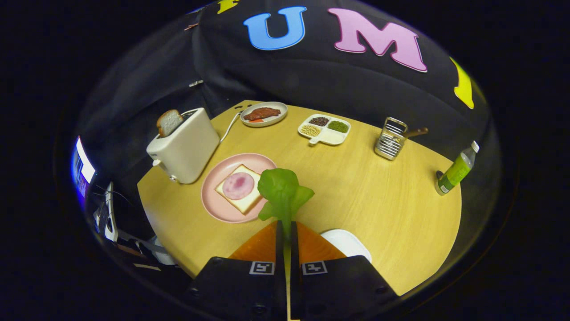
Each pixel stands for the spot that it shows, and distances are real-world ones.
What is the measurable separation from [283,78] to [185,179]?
607mm

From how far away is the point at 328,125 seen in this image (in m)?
0.463

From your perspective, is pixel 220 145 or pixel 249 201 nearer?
pixel 249 201

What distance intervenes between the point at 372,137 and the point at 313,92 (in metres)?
0.327

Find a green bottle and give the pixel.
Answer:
(453, 171)

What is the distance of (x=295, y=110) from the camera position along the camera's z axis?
58.5cm

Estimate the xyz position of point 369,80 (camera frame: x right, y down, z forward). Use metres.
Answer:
(0.285, -0.348, 0.369)

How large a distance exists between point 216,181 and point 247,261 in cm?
31.5

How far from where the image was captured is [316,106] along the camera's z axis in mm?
591

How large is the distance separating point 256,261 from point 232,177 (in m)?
0.275

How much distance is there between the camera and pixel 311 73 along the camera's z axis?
468 millimetres

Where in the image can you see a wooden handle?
[418,132]

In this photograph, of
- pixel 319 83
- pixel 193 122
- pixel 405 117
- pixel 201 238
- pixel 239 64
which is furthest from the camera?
pixel 239 64

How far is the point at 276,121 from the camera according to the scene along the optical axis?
51.3 centimetres

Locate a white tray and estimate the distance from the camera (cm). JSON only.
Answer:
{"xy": [349, 243], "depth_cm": 22.1}

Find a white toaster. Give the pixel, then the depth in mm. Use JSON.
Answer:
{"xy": [185, 147], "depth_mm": 305}

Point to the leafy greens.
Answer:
(283, 189)

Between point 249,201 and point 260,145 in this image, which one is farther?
point 260,145

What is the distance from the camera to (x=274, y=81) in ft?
1.933

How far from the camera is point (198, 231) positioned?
10.41 inches

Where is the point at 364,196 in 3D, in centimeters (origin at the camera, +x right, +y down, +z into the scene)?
(16.7, 7.7, 28.6)

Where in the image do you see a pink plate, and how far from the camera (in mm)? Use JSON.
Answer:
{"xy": [222, 209], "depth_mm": 287}

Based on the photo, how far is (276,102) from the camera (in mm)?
596
